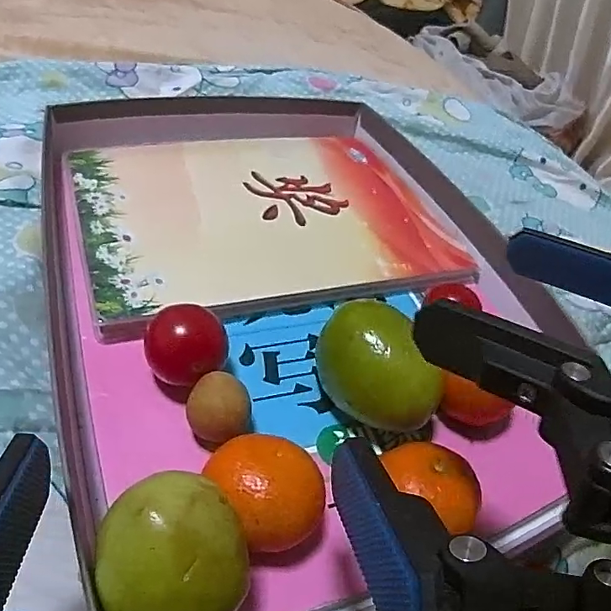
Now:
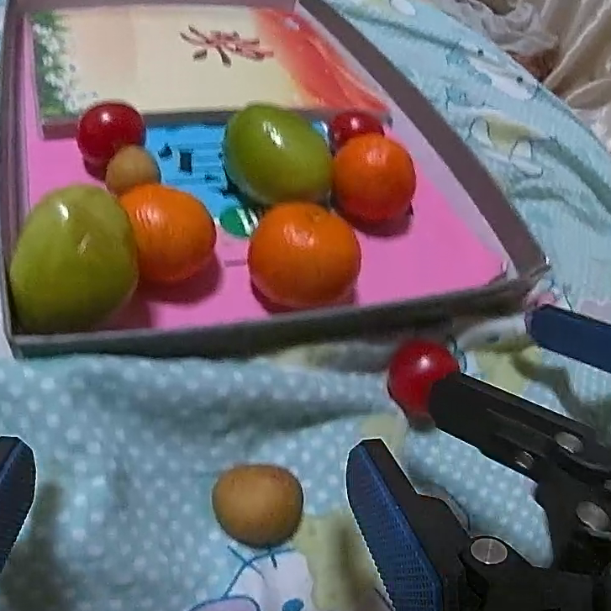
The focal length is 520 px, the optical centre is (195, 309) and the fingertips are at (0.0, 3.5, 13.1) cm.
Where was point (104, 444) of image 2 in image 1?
out of view
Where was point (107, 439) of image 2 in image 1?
out of view
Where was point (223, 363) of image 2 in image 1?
out of view
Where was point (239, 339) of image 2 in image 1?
out of view
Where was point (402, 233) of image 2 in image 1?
[503, 430]
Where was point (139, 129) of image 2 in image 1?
[220, 342]
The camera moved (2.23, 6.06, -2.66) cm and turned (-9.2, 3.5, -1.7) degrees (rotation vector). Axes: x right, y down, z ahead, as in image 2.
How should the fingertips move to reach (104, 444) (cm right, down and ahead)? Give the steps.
Same point in image 1: out of view, so can't triangulate
Estimated depth: about 14.3 cm
Right of the camera = (x - centre x) * depth / focal length = (104 - 195) * 14.3 / 520 = -2.5 cm
Down from the camera = (y - centre y) * depth / focal length = (444 - 309) * 14.3 / 520 = 3.7 cm
Offset = (right, down, depth) - fingertips = (-2.5, 3.7, 14.3) - (0.0, 3.5, 13.1) = (-2.5, 0.2, 1.2) cm
If I closed now, would that point be between the fingertips? maybe
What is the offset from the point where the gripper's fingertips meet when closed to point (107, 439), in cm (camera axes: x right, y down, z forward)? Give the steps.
Same point in image 1: out of view, so can't triangulate
Estimated depth: about 14.5 cm
Right of the camera = (x - centre x) * depth / focal length = (107 - 195) * 14.5 / 520 = -2.5 cm
Down from the camera = (y - centre y) * depth / focal length = (439 - 309) * 14.5 / 520 = 3.6 cm
Offset = (right, down, depth) - fingertips = (-2.5, 3.6, 14.5) - (0.0, 3.5, 13.1) = (-2.5, 0.1, 1.4) cm
If I closed now, would that point be between the fingertips? maybe
